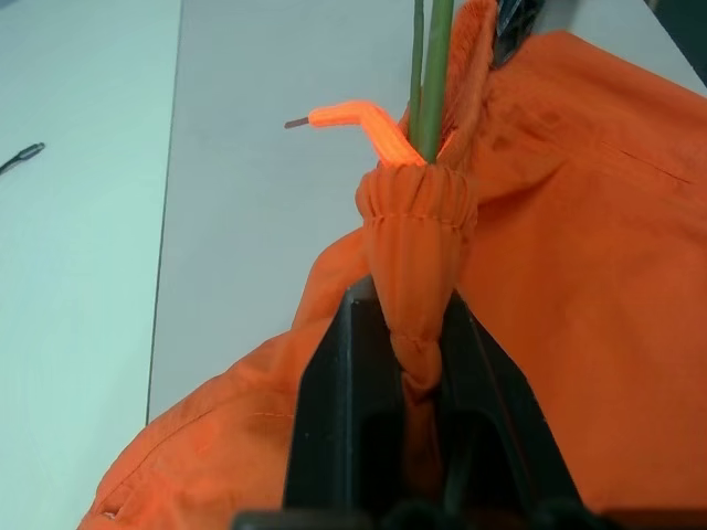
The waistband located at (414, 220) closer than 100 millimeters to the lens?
yep
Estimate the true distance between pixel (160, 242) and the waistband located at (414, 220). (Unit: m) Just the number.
0.320
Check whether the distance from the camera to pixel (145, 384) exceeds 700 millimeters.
nope
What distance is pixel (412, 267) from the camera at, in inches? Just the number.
2.6
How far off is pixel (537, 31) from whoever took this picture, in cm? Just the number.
29.1
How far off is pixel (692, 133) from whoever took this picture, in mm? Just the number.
177
